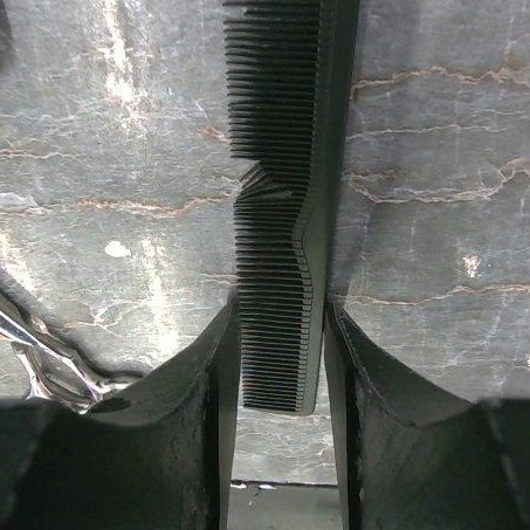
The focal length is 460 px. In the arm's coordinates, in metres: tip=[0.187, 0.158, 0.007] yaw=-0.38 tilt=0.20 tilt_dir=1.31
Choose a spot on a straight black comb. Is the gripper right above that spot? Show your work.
Straight black comb: pixel (290, 23)
Where the gripper would land: (284, 314)
Gap right in the picture: about 0.003 m
Gap up in the picture: about 0.087 m
Picture right, in the arm's axes = (cos(yaw), sin(yaw)) = (cos(-0.38), sin(-0.38)) = (0.929, -0.371)
Picture up, in the arm's axes = (-sin(yaw), cos(yaw)) = (0.371, 0.929)
Move = gap right * picture right + gap up * picture up = 0.003 * (0.929, -0.371) + 0.087 * (0.371, 0.929) = (0.035, 0.080) m
Goal = tip + move = (0.187, 0.158) + (0.035, 0.080) = (0.222, 0.238) m
Distance to move = sqrt(0.035^2 + 0.080^2) = 0.087 m
Lined up (within 0.02 m)? 0.087 >= 0.02, so no
